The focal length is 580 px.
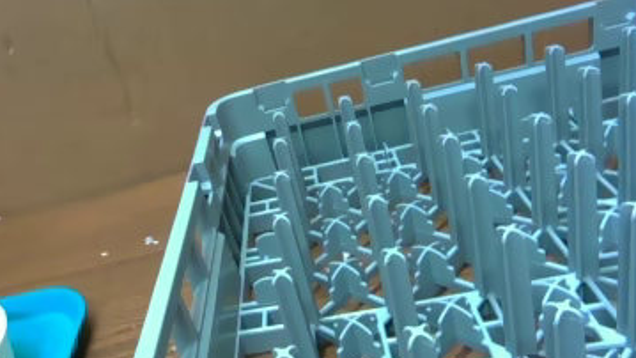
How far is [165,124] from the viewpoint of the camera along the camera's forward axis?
0.618m

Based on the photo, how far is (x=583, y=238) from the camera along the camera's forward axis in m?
0.347

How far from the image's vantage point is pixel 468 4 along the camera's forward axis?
0.595 metres

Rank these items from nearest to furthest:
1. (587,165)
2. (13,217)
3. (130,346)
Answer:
(587,165), (130,346), (13,217)

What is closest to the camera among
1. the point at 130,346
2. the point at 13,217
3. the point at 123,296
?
the point at 130,346

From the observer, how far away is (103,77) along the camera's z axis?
586 millimetres

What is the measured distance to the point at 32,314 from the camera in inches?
17.29

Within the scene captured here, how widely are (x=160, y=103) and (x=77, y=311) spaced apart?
26.4 cm

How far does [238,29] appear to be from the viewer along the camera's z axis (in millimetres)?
580

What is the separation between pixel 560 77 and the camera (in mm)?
459

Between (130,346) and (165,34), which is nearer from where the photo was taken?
(130,346)

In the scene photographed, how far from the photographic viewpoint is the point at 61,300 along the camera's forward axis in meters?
0.435

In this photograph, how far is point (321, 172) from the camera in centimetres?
51.7

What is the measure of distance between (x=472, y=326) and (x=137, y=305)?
9.81 inches

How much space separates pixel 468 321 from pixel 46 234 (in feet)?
1.464

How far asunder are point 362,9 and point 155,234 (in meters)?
0.302

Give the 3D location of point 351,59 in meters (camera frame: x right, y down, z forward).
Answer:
(0.033, -0.124, 0.607)

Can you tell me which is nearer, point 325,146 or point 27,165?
point 325,146

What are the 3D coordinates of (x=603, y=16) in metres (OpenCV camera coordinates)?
(0.215, -0.124, 0.474)

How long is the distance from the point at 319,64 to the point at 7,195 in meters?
0.396

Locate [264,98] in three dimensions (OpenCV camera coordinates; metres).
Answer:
(-0.046, -0.069, 0.489)

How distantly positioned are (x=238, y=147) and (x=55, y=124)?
9.89 inches

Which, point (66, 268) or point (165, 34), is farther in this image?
point (165, 34)
